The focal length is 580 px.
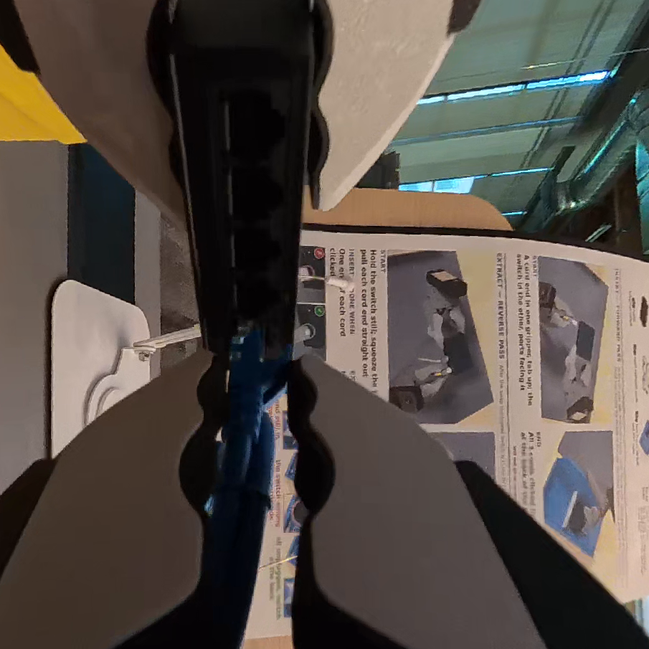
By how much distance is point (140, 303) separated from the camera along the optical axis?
0.572 metres

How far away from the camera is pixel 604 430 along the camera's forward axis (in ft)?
1.572

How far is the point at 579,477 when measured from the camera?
0.457 metres

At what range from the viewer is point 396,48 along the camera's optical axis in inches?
4.52

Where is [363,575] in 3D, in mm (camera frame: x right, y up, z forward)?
(5, -34, 73)

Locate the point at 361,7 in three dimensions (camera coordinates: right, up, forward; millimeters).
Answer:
(5, 52, 108)

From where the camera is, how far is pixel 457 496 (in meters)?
0.088

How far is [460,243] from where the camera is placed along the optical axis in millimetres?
449

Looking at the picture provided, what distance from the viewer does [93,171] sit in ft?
1.638

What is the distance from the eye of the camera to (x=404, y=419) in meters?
0.106

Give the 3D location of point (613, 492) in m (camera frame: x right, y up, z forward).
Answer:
(0.228, -0.141, 0.474)

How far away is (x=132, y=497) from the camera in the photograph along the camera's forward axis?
83 millimetres

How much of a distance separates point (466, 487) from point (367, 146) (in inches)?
3.04
